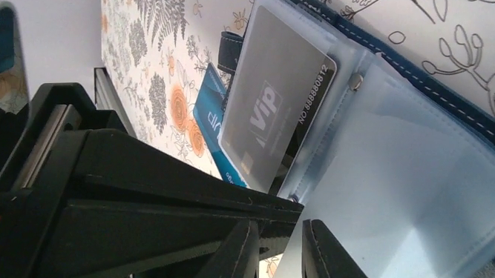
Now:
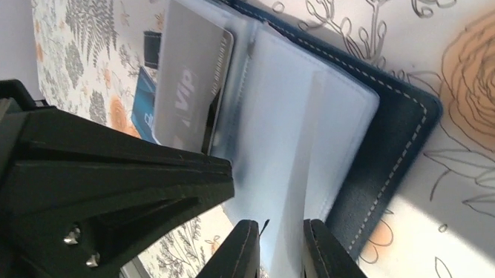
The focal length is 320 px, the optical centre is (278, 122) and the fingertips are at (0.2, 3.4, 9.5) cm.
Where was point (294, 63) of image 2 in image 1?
[416, 114]
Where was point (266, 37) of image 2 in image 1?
[380, 75]
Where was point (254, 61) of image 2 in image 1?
[357, 97]
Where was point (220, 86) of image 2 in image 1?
[311, 115]
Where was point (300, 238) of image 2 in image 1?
out of view
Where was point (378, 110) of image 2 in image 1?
out of view
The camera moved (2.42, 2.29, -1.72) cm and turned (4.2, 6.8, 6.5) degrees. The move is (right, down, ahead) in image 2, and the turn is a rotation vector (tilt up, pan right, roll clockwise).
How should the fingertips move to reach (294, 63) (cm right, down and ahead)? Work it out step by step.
Match in image 1: (416, 114)
Lens distortion: small
Corrected for the turn = (416, 114) rotated by (-4.2, -6.8, -6.5) degrees = (373, 124)
Parallax in x = 373 − 294 = 79 px
Pixels from centre = 373 − 278 = 95 px
Depth = (focal length × move right − pixels from centre × move ahead) ÷ parallax = (320 × 2.42 − 95 × (-1.72)) ÷ 79 = (774.4 − (-163.4)) ÷ 79 = 937.8 ÷ 79 = 11.9 cm
Right of the camera = (x − centre x) × depth ÷ focal length = (294 − 278) × 11.9 ÷ 320 = 0.6 cm
Down from the camera = (y − centre y) × depth ÷ focal length = (63 − 122) × 11.9 ÷ 320 = -2.2 cm
From the fingertips = (right, down, depth) − fingertips = (0.6, -2.2, 11.9) − (0.2, 3.4, 9.5) = (0.4, -5.6, 2.4) cm
Between the fingers? no
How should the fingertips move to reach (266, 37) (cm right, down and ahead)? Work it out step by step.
Match in image 1: (380, 75)
Lens distortion: small
Corrected for the turn = (380, 75) rotated by (-4.2, -6.8, -6.5) degrees = (334, 91)
Parallax in x = 334 − 266 = 68 px
Pixels from centre = 334 − 278 = 56 px
Depth = (focal length × move right − pixels from centre × move ahead) ÷ parallax = (320 × 2.42 − 56 × (-1.72)) ÷ 68 = (774.4 − (-96.32)) ÷ 68 = 870.72 ÷ 68 = 12.8 cm
Right of the camera = (x − centre x) × depth ÷ focal length = (266 − 278) × 12.8 ÷ 320 = -0.5 cm
Down from the camera = (y − centre y) × depth ÷ focal length = (37 − 122) × 12.8 ÷ 320 = -3.4 cm
From the fingertips = (right, down, depth) − fingertips = (-0.5, -3.4, 12.8) − (0.2, 3.4, 9.5) = (-0.7, -6.8, 3.3) cm
Between the fingers? no
